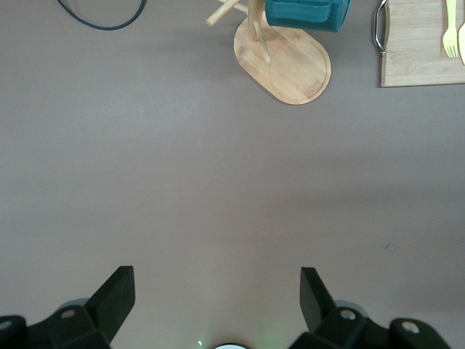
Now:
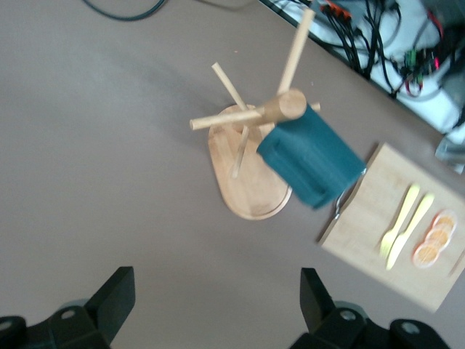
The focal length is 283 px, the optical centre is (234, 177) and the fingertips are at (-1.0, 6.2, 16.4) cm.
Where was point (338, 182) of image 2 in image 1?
out of view
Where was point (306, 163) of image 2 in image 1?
out of view
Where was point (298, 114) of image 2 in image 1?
out of view
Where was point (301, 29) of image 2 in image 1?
out of view
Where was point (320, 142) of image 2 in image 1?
out of view
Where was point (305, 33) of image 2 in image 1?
out of view
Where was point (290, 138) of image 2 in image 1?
out of view
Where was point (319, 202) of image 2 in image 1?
[328, 16]
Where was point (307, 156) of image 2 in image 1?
out of view
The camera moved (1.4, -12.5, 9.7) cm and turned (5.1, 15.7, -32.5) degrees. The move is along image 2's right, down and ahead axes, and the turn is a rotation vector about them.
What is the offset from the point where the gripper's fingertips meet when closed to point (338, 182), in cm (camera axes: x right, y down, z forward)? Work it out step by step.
Same point in image 1: out of view, so can't triangulate
Estimated depth ~ 28.3 cm
Right of the camera = (x - centre x) * depth / focal length = (338 - 234) * 28.3 / 283 = 10.4 cm
Down from the camera = (y - centre y) * depth / focal length = (182 - 177) * 28.3 / 283 = 0.5 cm
From the fingertips = (right, down, depth) - fingertips = (10.4, 0.5, 28.3) - (-1.0, 6.2, 16.4) = (11.4, -5.7, 11.9) cm
If I closed now, would that point be between the fingertips? no
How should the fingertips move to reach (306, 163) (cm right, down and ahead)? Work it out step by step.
Same point in image 1: out of view, so can't triangulate
Estimated depth ~ 28.9 cm
Right of the camera = (x - centre x) * depth / focal length = (306 - 234) * 28.9 / 283 = 7.4 cm
Down from the camera = (y - centre y) * depth / focal length = (163 - 177) * 28.9 / 283 = -1.4 cm
From the fingertips = (right, down, depth) - fingertips = (7.4, -1.4, 28.9) - (-1.0, 6.2, 16.4) = (8.4, -7.6, 12.5) cm
If I closed now, would that point be between the fingertips? no
